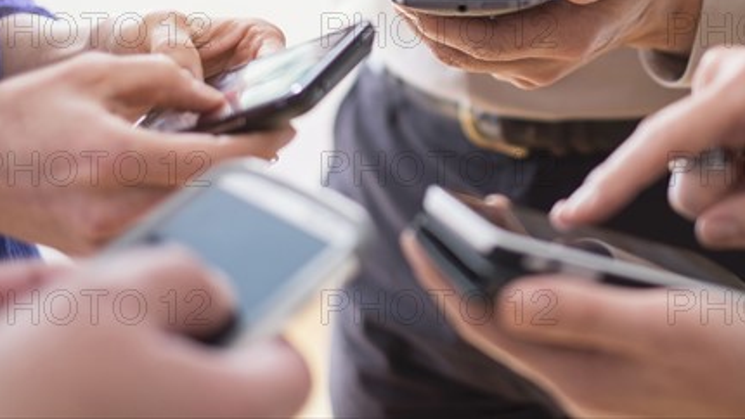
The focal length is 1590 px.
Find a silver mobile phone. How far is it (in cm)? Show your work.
Location: (259, 241)
Endpoints: (141, 220), (356, 258)
Apparent size = √((356 − 141)² + (258 − 220)²) = 218 px
Actual size ≈ 6.8 cm
Depth = focal length × actual size ÷ apparent size = 1590 × 6.8 ÷ 218 = 49.6 cm
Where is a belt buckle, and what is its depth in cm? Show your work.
Location: (484, 137)
Endpoints: (458, 116), (525, 158)
Apparent size = √((525 − 458)² + (158 − 116)²) = 79 px
Actual size ≈ 4.2 cm
Depth = focal length × actual size ÷ apparent size = 1590 × 4.2 ÷ 79 = 84.5 cm
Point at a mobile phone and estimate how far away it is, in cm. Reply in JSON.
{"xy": [546, 248], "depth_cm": 51.5}
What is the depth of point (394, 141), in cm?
87.9
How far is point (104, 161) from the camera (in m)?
0.55
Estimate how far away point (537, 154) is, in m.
0.84
